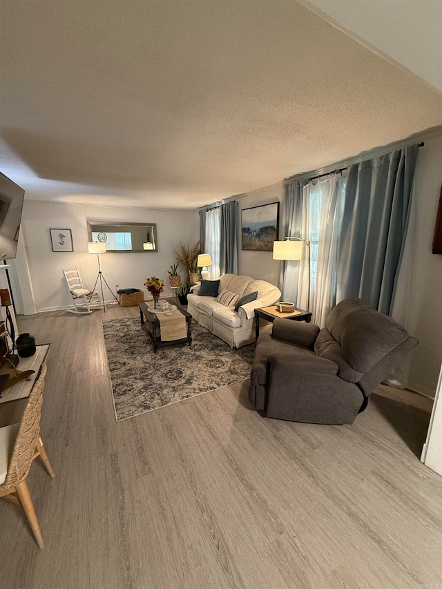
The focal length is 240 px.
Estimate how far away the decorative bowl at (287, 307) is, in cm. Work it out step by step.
Endpoints: (276, 307), (295, 307)
Actual size ≈ 24.3 cm
Apparent size = 295 − 276 = 19 px
Distance = focal length × actual size / apparent size = 240 × 24.3 / 19 = 306.9 cm
